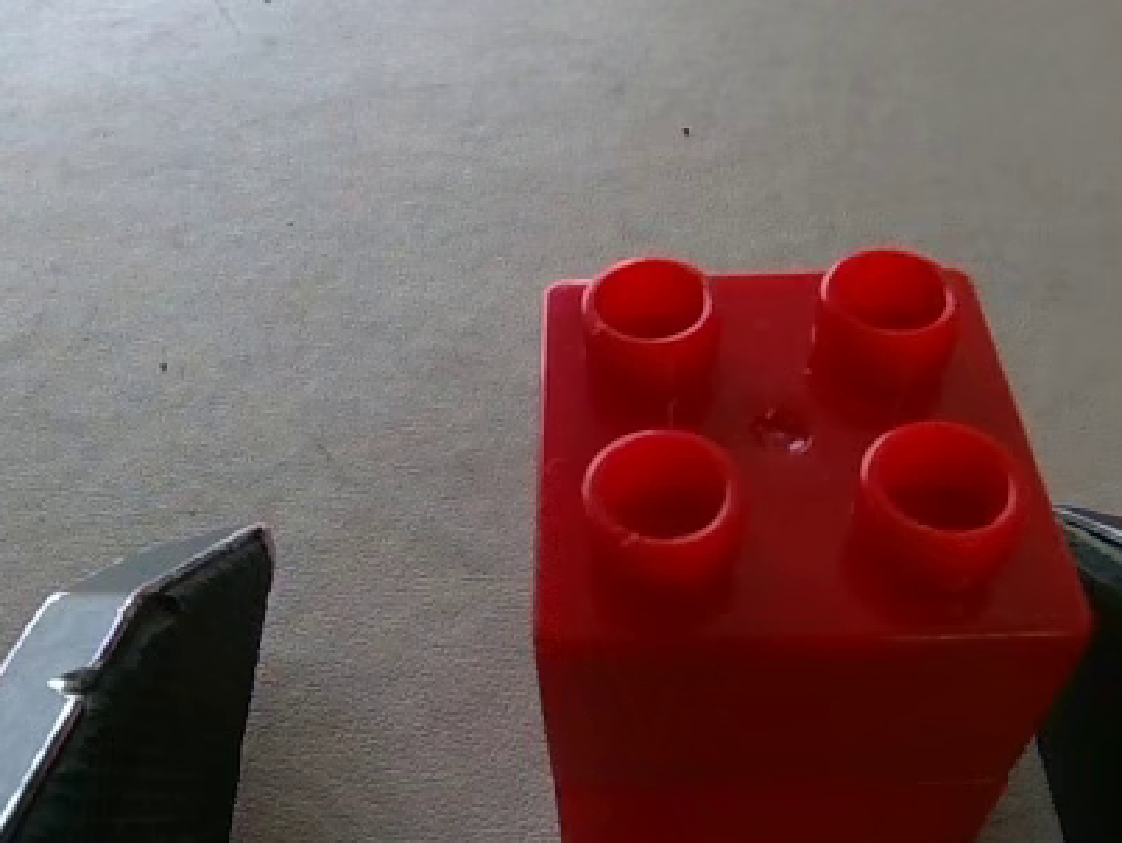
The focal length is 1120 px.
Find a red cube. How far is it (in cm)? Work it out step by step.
Location: (813, 615)
Edges: (538, 570), (1071, 560)
Apparent span = sqrt((1071 - 538)^2 + (570 - 560)^2) = 533 px
True span: about 3.2 cm
Distance = focal length * true span / apparent span = 1120 * 3.2 / 533 = 6.7 cm
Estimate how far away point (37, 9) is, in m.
0.187
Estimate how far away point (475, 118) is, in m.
0.157
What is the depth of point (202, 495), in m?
0.115
